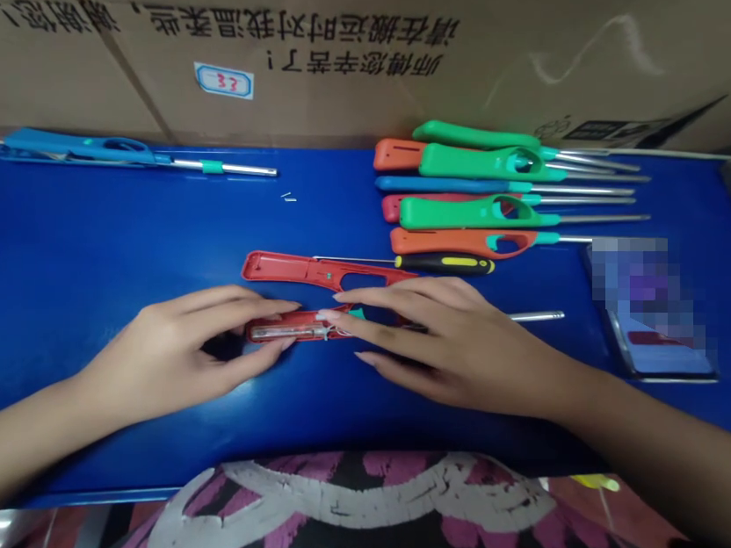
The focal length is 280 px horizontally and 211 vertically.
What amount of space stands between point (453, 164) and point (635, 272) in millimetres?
222

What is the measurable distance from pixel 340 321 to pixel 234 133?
26.3cm

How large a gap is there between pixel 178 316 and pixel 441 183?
0.897 ft

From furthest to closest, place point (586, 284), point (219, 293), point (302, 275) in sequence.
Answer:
point (586, 284) → point (302, 275) → point (219, 293)

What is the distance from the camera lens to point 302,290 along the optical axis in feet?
0.788

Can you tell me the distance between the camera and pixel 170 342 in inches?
5.23

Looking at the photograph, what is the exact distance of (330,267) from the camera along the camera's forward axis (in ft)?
0.817

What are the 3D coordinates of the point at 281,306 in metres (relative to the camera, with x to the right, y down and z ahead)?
(-0.060, 0.031, 0.192)

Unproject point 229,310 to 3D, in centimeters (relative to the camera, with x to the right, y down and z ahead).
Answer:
(-8.2, 2.9, 15.7)

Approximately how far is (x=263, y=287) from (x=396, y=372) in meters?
0.136

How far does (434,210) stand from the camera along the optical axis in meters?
0.262

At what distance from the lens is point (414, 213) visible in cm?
25.8

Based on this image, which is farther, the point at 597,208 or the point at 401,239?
the point at 597,208

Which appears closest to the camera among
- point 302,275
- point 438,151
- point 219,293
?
point 219,293

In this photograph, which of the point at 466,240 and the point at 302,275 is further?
the point at 466,240

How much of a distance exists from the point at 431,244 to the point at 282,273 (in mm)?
138

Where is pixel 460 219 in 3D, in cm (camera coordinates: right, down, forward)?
(8.1, -6.3, 27.2)

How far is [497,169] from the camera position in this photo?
0.305 m

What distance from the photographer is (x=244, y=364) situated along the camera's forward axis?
0.171 m

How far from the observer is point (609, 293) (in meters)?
0.323

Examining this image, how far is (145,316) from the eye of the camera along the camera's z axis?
0.460ft

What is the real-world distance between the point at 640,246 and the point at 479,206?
172 mm
